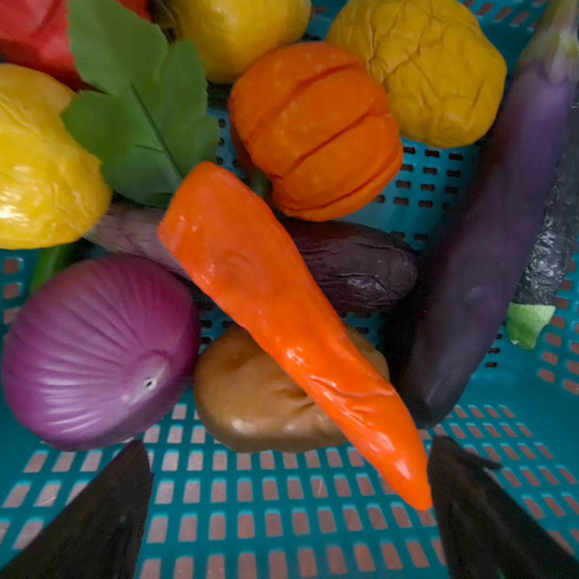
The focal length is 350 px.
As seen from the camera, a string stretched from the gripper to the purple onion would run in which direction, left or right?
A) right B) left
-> B
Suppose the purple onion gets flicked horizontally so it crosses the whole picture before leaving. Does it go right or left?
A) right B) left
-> A
